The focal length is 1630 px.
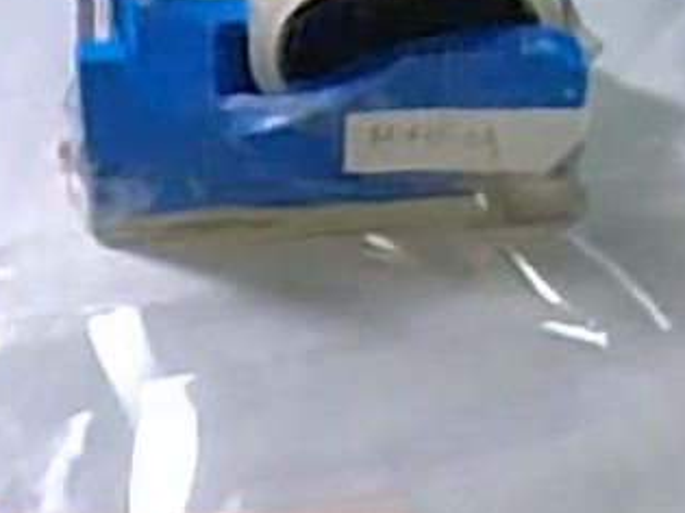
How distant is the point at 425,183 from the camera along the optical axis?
0.521m

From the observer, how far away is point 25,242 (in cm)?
53.4

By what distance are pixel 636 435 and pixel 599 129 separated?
10.6 cm

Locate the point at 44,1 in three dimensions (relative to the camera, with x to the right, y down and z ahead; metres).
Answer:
(-0.102, -0.089, 0.578)

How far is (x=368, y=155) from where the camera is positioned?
50.6cm

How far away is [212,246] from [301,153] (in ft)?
0.155

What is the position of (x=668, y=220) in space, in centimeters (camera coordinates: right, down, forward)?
(10.8, -1.2, 53.3)

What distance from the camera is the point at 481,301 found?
51.9 centimetres

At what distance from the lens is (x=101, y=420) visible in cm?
50.4

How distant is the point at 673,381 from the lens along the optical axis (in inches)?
20.01

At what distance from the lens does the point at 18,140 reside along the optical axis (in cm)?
55.4

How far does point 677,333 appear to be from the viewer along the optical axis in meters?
0.516

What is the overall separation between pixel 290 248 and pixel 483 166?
6.8 cm

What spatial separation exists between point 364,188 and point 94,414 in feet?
0.351

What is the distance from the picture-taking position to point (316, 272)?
524mm

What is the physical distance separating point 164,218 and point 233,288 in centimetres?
3.1

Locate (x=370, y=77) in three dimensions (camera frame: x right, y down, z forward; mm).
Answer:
(8, -53, 477)
